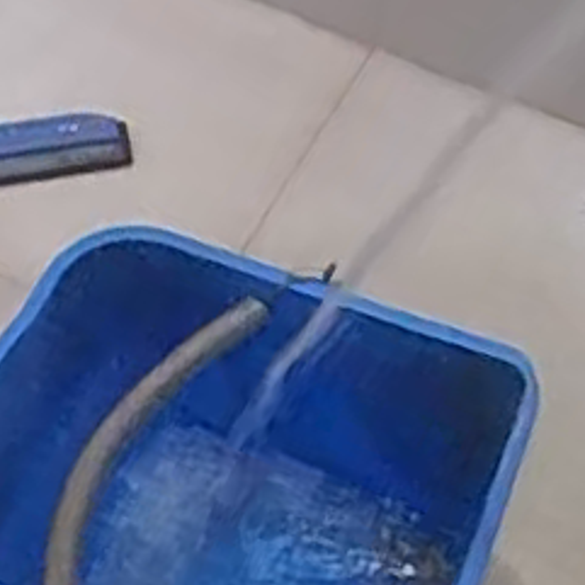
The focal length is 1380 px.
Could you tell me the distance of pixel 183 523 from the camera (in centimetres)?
115.5

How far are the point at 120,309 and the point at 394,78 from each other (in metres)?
0.56

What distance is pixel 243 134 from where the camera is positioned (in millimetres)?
1505

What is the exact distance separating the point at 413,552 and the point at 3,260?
0.50 m

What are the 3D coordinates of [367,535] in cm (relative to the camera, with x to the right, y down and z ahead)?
(6.2, 20.2, 113.7)

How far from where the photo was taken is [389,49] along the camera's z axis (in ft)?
4.82

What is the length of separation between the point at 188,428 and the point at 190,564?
0.12 meters

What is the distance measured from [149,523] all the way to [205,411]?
0.348ft

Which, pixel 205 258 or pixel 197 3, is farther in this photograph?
pixel 197 3

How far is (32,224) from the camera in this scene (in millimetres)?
1377

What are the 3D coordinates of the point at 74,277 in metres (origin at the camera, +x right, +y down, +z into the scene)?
(-0.161, -0.010, 1.023)

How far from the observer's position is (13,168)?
139.9 cm

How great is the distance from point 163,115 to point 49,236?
0.24 m

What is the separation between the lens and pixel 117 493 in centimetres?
116.0

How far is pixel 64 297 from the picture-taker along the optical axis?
1.02 metres

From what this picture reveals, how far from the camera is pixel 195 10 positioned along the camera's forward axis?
155.3cm

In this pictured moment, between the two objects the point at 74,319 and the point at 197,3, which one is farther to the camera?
the point at 197,3

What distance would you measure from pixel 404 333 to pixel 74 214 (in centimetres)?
49.3

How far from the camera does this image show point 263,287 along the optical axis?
100.4 centimetres

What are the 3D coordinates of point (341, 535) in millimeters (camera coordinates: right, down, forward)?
(40, 202, 1141)
